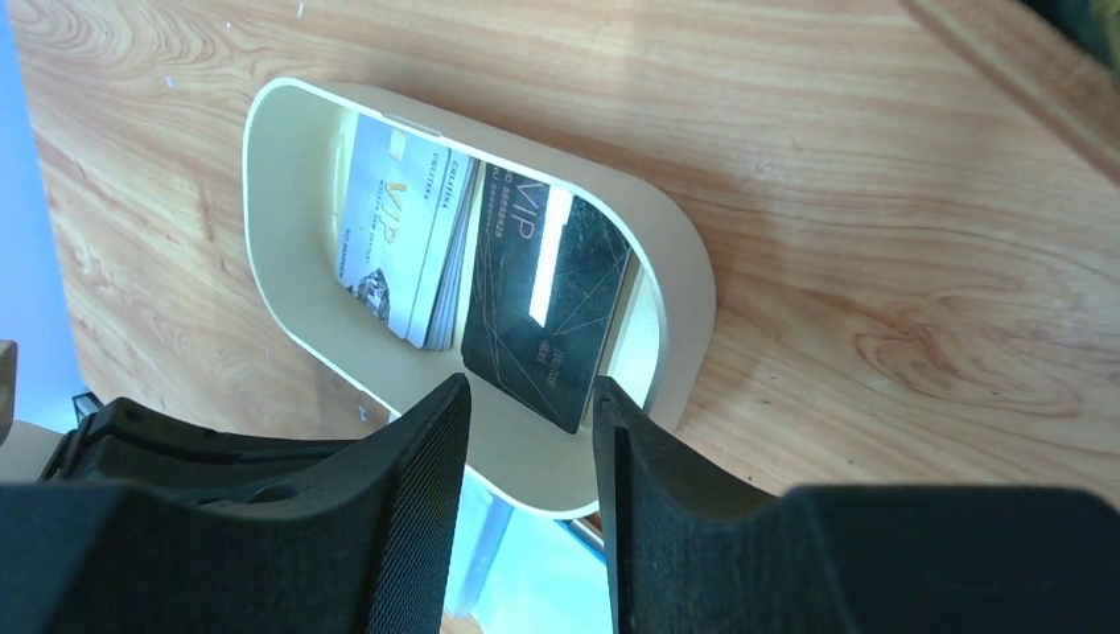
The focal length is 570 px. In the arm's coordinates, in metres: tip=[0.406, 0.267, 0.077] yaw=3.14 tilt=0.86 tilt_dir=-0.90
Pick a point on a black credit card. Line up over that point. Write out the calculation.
Black credit card: pixel (548, 311)
Where the gripper would land: (618, 349)
Error right in the image ≈ -0.026 m
Error up in the image ≈ 0.009 m
Image right, in the arm's axes = (cos(yaw), sin(yaw)) = (cos(3.14), sin(3.14)) = (-1.000, 0.002)
Image up, in the arm's axes = (-sin(yaw), cos(yaw)) = (-0.002, -1.000)
Move = error right × image right + error up × image up = -0.026 × (-1.000, 0.002) + 0.009 × (-0.002, -1.000) = (0.026, -0.009) m
Goal = tip + move = (0.406, 0.267) + (0.026, -0.009) = (0.432, 0.258) m
Distance to move = √(0.026² + (-0.009)²) = 0.028 m
Lined up before moving (within 0.02 m)? 0.028 ≥ 0.02, so no
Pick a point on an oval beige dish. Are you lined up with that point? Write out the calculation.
Oval beige dish: pixel (687, 264)
Where the gripper would land: (618, 349)
Error right in the image ≈ 0.028 m
Error up in the image ≈ 0.031 m
Image right, in the arm's axes = (cos(yaw), sin(yaw)) = (cos(3.14), sin(3.14)) = (-1.000, 0.002)
Image up, in the arm's axes = (-sin(yaw), cos(yaw)) = (-0.002, -1.000)
Move = error right × image right + error up × image up = 0.028 × (-1.000, 0.002) + 0.031 × (-0.002, -1.000) = (-0.028, -0.031) m
Goal = tip + move = (0.406, 0.267) + (-0.028, -0.031) = (0.378, 0.236) m
Distance to move = √((-0.028)² + (-0.031)²) = 0.042 m
Lined up (within 0.02 m)? 0.042 ≥ 0.02, so no
